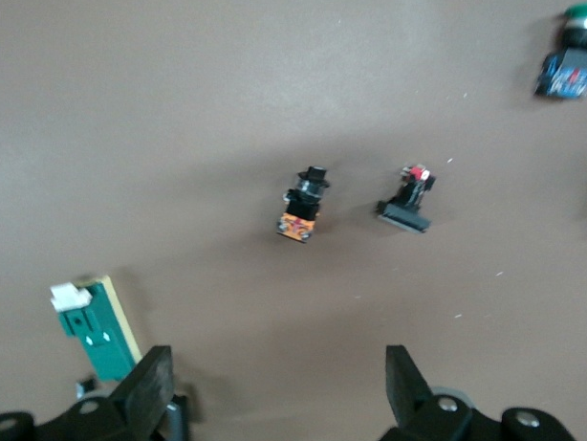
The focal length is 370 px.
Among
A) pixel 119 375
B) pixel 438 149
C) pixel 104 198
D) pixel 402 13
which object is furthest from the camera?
pixel 119 375

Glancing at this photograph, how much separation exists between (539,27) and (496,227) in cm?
20.1

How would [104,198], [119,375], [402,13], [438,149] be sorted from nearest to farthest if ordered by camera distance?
[402,13] → [438,149] → [104,198] → [119,375]

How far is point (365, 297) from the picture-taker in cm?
43.1

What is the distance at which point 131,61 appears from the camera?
0.374 metres

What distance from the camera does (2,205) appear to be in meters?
0.419

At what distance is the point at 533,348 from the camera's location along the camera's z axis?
0.439 m

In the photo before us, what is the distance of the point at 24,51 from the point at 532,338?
644 millimetres

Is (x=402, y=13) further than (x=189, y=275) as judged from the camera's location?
No

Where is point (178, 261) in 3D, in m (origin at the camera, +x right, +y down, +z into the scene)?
(-0.133, 0.047, 0.428)

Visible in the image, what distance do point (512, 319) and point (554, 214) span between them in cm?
13.0

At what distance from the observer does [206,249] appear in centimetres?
42.3

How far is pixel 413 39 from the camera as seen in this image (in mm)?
357

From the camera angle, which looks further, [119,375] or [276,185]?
[119,375]

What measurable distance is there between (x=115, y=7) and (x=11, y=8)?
0.103 metres

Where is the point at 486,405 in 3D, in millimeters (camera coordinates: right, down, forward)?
(244, 234, 462)

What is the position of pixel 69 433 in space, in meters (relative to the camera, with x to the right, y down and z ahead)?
(-0.060, 0.057, 0.099)

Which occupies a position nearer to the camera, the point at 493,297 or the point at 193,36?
the point at 193,36

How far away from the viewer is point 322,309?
17.19 inches

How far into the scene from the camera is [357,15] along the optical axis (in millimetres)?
354

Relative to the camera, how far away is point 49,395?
48.5 centimetres

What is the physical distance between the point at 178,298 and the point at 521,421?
40.1 cm

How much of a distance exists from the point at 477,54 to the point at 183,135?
30.8 cm
